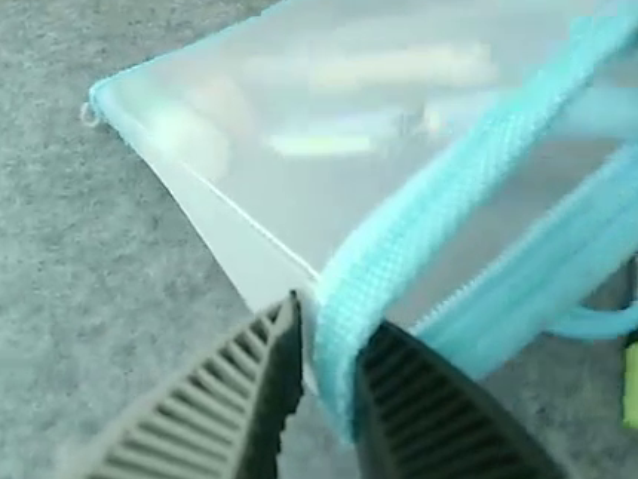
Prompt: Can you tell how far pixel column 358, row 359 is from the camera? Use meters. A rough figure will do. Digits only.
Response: 0.11

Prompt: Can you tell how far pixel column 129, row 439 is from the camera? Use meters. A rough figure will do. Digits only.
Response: 0.09

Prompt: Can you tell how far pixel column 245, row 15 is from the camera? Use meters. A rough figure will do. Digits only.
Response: 0.32

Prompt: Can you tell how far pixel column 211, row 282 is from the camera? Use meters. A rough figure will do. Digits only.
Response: 0.24

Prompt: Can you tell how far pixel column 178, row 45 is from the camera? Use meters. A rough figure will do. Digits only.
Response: 0.32

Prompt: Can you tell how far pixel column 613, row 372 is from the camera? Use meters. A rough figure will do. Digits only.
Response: 0.21

